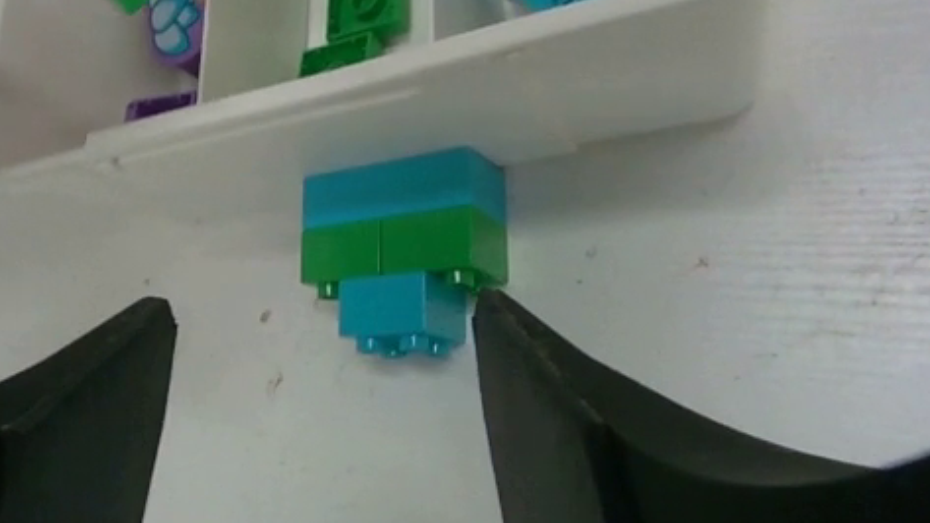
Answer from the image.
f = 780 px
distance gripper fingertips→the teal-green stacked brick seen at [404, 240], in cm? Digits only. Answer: 10.2
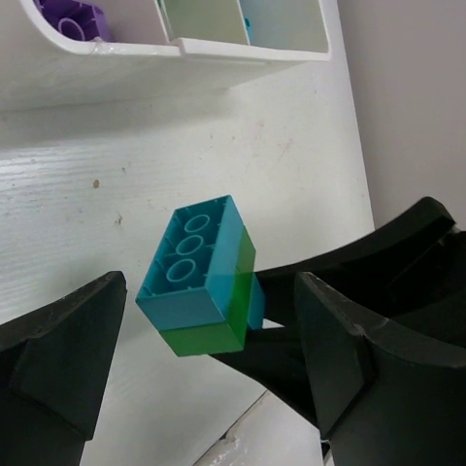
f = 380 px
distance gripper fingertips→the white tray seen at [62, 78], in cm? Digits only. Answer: 9.9
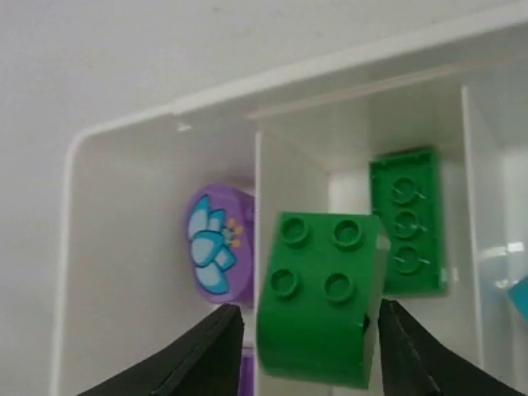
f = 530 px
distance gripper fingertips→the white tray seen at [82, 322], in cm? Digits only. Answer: 13.4
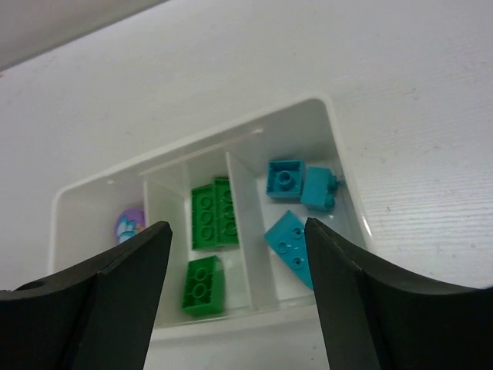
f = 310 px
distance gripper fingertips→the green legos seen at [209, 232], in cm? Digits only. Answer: 15.6
